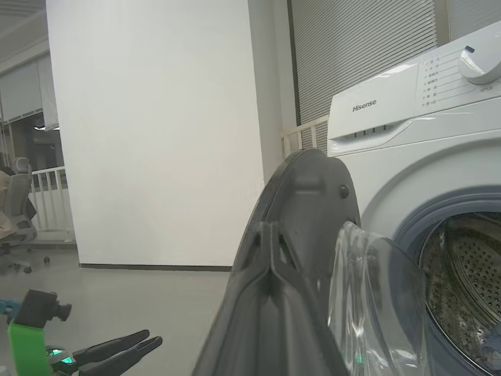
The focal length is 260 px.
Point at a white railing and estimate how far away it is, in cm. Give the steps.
Location: (49, 195)
Endpoints: (45, 169), (55, 239)
Apparent size = √((55 − 45)² + (239 − 169)²) = 71 px
Actual size ≈ 71.5 cm
Distance from the camera = focal length × actual size / apparent size = 260 × 71.5 / 71 = 261.8 cm
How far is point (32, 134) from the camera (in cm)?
268.2
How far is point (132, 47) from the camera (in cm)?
157.7
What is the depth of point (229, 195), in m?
1.558
